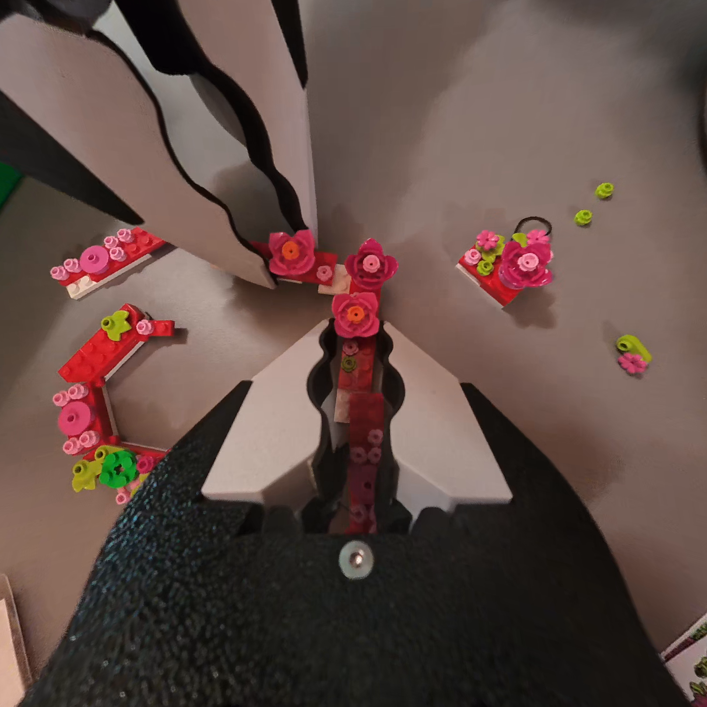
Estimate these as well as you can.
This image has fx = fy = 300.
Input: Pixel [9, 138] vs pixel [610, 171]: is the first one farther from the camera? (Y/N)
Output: N
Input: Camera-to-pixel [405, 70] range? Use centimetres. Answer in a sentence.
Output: That's 18.5 cm.
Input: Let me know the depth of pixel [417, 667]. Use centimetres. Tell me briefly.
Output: Approximately 3.9 cm.
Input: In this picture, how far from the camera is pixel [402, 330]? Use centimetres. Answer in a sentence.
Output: Its depth is about 15.5 cm.
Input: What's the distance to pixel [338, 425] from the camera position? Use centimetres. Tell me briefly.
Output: 14.7 cm, roughly.
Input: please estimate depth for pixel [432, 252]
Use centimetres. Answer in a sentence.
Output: Its depth is about 16.2 cm.
